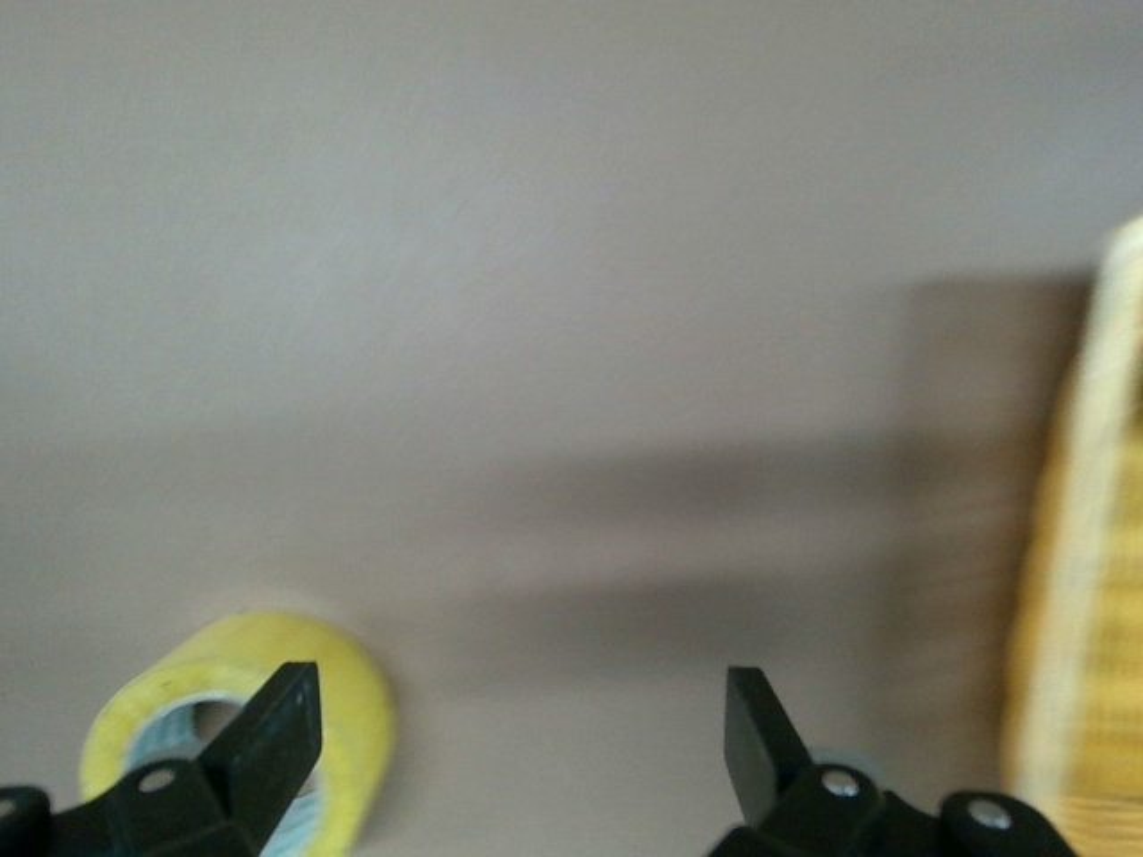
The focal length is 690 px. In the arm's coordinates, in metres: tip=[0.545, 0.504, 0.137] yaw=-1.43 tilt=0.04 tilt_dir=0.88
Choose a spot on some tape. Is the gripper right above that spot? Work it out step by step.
Tape: at (349, 715)
Spot straight below the gripper: (557, 538)
Error right in the image: about -0.083 m
Error up in the image: about -0.062 m
Image right, in the arm's axes = (cos(yaw), sin(yaw)) = (cos(-1.43), sin(-1.43)) = (0.140, -0.990)
Image up, in the arm's axes = (-sin(yaw), cos(yaw)) = (0.990, 0.140)
Move = error right * image right + error up * image up = -0.083 * (0.140, -0.990) + (-0.062) * (0.990, 0.140) = (-0.073, 0.073) m
New position = tip + move = (0.545, 0.504) + (-0.073, 0.073) = (0.472, 0.577) m
Distance to move = sqrt((-0.073)^2 + 0.073^2) = 0.103 m
Lined up (within 0.02 m)? 0.103 >= 0.02, so no
